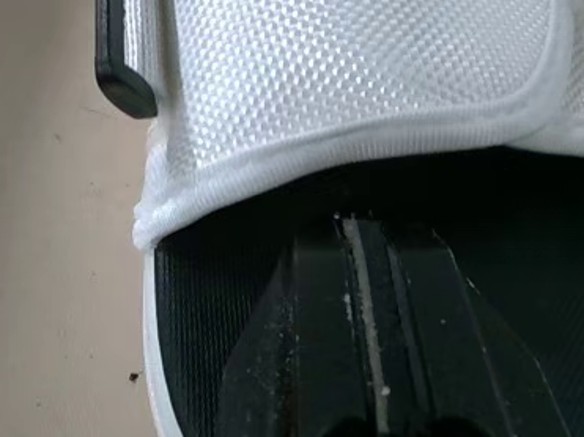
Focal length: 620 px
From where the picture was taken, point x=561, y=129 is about 9.2 cm away.
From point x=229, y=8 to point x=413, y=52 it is 2.6 cm.
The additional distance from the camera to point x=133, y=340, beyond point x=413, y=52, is 2.7 cm.
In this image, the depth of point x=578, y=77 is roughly 9.7 cm.
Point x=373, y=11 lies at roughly 8.2 cm from the camera.
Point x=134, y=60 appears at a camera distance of 7.9 cm.
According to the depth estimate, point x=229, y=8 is 8.4 cm from the camera.
